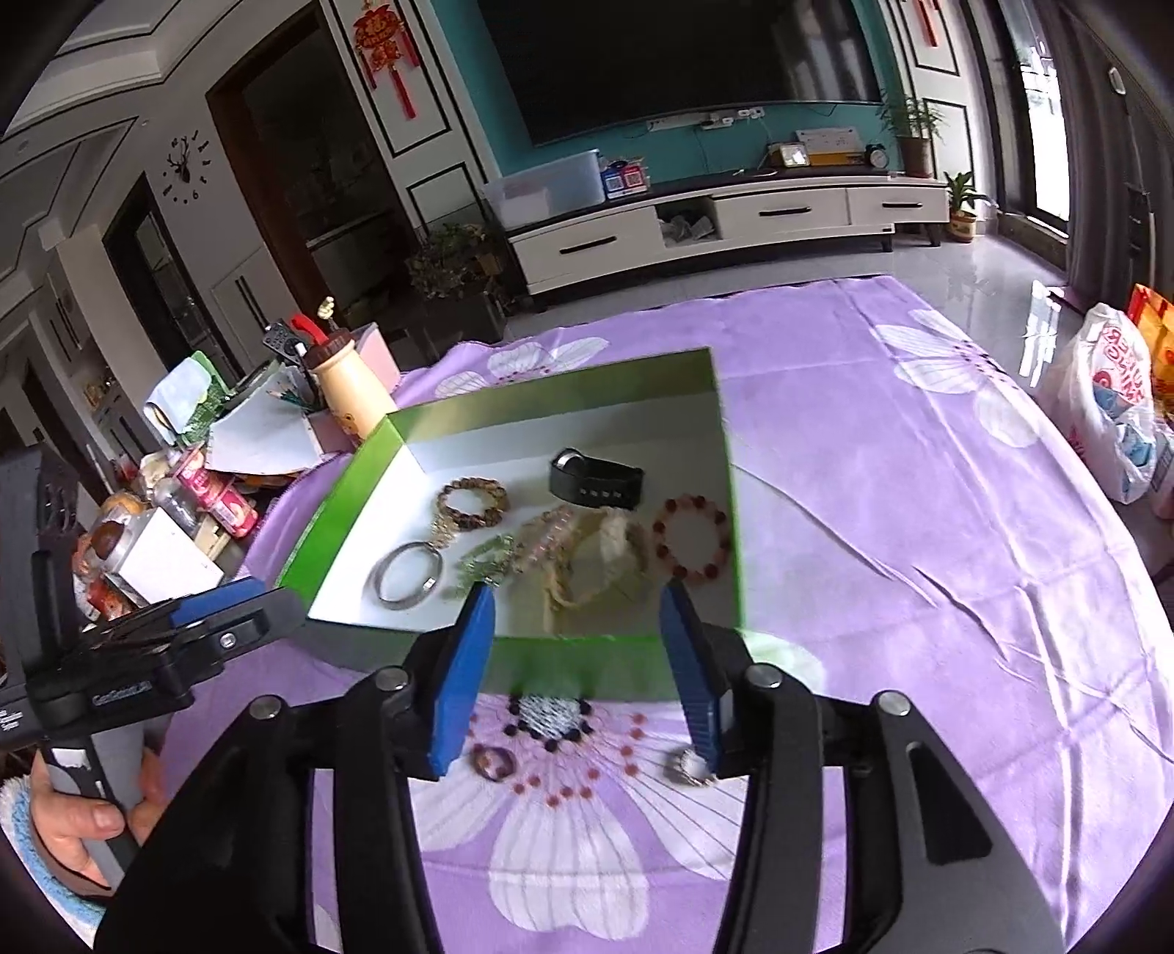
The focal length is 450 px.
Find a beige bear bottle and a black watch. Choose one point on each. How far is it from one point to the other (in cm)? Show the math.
Beige bear bottle: at (352, 392), depth ≈ 44.3 cm
Black watch: at (599, 478), depth ≈ 29.0 cm
Difference in the image plane ≈ 27.7 cm
Depth difference = 44.3 − 29.0 = 15.3 cm
Straight-line distance = √(difference in the image plane² + depth difference²) = √(27.7² + 15.3²) = 31.6 cm
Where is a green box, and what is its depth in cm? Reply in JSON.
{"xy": [352, 470], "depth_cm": 32.3}
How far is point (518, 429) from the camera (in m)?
0.356
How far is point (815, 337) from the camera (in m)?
0.387
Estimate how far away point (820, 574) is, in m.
0.219
